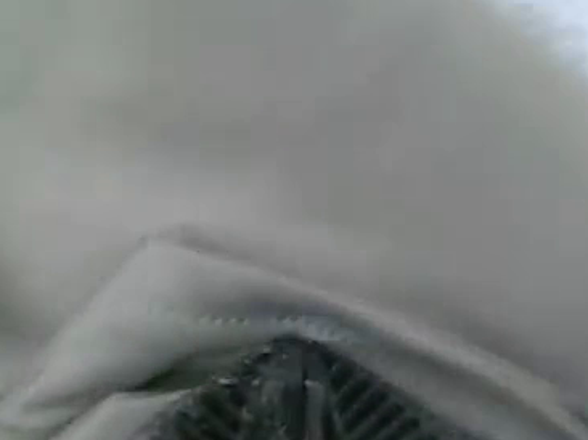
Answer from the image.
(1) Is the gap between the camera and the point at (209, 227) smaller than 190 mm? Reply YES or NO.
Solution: YES
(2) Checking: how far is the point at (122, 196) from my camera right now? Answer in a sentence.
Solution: The point at (122, 196) sits about 134 mm away.
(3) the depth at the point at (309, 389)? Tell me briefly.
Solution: Depth: 125 mm.
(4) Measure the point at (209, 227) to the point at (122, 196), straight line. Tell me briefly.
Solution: Somewhere around 16 mm.
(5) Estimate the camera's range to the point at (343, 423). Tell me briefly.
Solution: Looks like 108 mm.
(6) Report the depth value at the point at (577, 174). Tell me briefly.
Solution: 123 mm or so.
